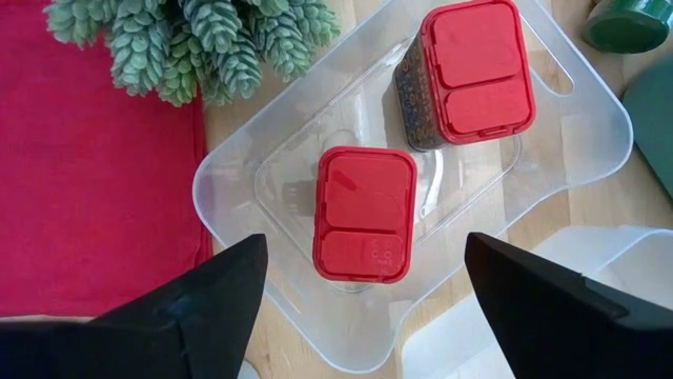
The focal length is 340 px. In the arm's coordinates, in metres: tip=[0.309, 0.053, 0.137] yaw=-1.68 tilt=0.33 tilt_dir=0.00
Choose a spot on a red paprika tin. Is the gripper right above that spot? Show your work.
Red paprika tin: at (365, 193)
Going straight down, the gripper lands at: (362, 222)
Offset right in the picture ~ 0.001 m
Offset up in the picture ~ 0.014 m
Picture right, in the arm's axes = (cos(yaw), sin(yaw)) = (cos(-1.68), sin(-1.68)) = (-0.109, -0.994)
Picture up, in the arm's axes = (-sin(yaw), cos(yaw)) = (0.994, -0.109)
Move = offset right * picture right + offset up * picture up = 0.001 * (-0.109, -0.994) + 0.014 * (0.994, -0.109) = (0.014, -0.003) m
Target = tip + move = (0.309, 0.053) + (0.014, -0.003) = (0.323, 0.050) m
Length of the move = sqrt(0.014**2 + (-0.003)**2) = 0.014 m
Lined up (within 0.02 m)? 0.014 < 0.02, so yes
